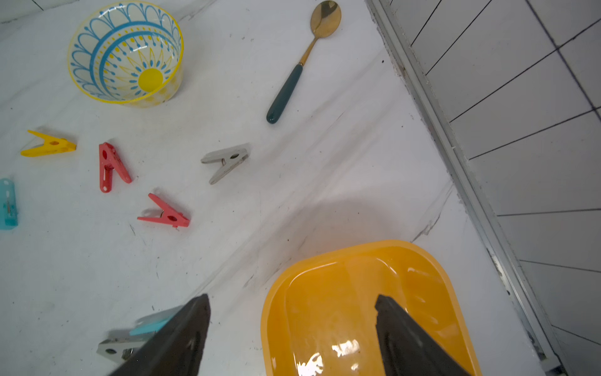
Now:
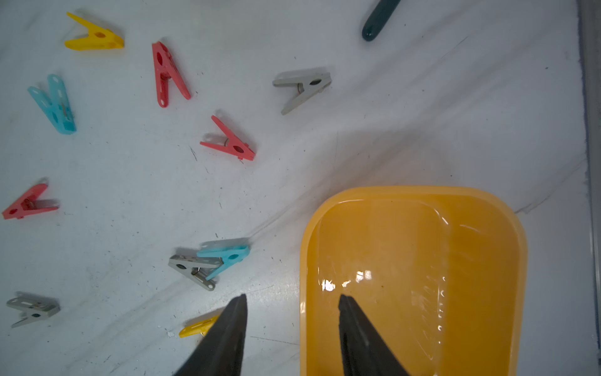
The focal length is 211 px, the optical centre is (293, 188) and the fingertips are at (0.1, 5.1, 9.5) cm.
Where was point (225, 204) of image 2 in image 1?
[162, 273]
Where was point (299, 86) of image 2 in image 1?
[223, 160]
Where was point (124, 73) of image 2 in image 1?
[73, 169]
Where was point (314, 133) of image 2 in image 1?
[240, 196]
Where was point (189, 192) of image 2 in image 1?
[126, 267]
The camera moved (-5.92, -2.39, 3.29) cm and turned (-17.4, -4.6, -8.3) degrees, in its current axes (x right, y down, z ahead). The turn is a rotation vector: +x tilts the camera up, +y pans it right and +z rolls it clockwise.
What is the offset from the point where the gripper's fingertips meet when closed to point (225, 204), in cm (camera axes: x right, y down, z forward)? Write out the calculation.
In image 1: (162, 273)
Lens distortion: small
Corrected for the turn = (162, 273) rotated by (17.4, 4.6, 8.3) degrees = (186, 187)
Parallax in x = 186 - 225 = -39 px
Pixels from centre = 186 - 293 = -107 px
Depth = (focal length · move right - pixels from centre · move ahead) / parallax = (211 · (-5.92) - (-107) · 3.29) / (-39) = (-1249.12 - (-352.03)) / (-39) = -897.09 / (-39) = 23.0 cm
Right of the camera ≈ -7.5 cm
Down from the camera ≈ 1.6 cm
From the fingertips = (right, down, depth) - fingertips = (-7.5, 1.6, 23.0) - (0.1, 5.1, 9.5) = (-7.6, -3.5, 13.5) cm
Would the fingertips close on that exact spot? no
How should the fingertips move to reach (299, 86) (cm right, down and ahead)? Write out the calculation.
In image 1: (223, 160)
Lens distortion: small
Corrected for the turn = (223, 160) rotated by (17.4, 4.6, 8.3) degrees = (245, 82)
Parallax in x = 245 - 299 = -54 px
Pixels from centre = 245 - 293 = -48 px
Depth = (focal length · move right - pixels from centre · move ahead) / parallax = (211 · (-5.92) - (-48) · 3.29) / (-54) = (-1249.12 - (-157.92)) / (-54) = -1091.2 / (-54) = 20.2 cm
Right of the camera ≈ 0.5 cm
Down from the camera ≈ -9.1 cm
From the fingertips = (right, down, depth) - fingertips = (0.5, -9.1, 20.2) - (0.1, 5.1, 9.5) = (0.4, -14.2, 10.7) cm
Would the fingertips close on that exact spot? no
